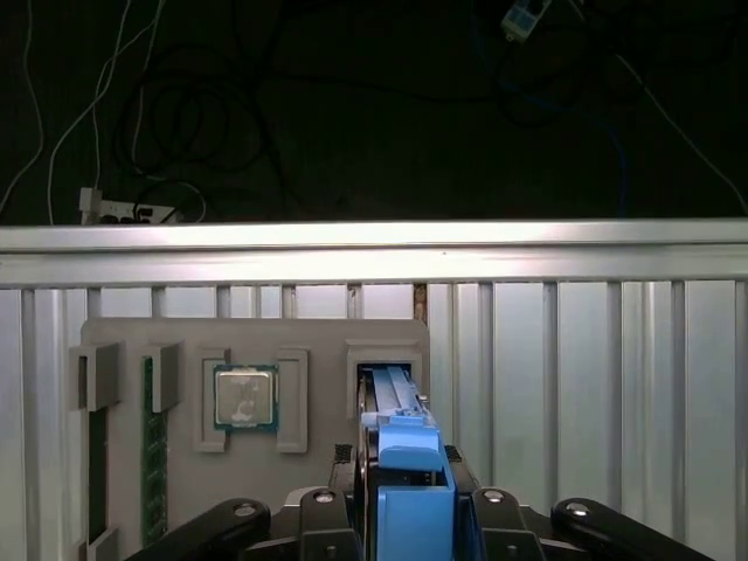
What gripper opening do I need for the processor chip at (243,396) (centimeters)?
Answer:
The processor chip at (243,396) has a width of 3.6 cm.
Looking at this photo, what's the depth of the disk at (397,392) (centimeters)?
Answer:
Relative to the camera, the disk at (397,392) sits at a depth of 18.8 cm.
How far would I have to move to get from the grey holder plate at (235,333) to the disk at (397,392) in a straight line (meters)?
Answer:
The straight-line distance between the grey holder plate at (235,333) and the disk at (397,392) is 0.124 m.
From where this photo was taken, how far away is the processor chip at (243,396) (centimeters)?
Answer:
The processor chip at (243,396) is at a depth of 26.0 cm.
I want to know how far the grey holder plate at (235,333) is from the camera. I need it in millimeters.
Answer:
The distance from the camera to the grey holder plate at (235,333) is 271 mm.
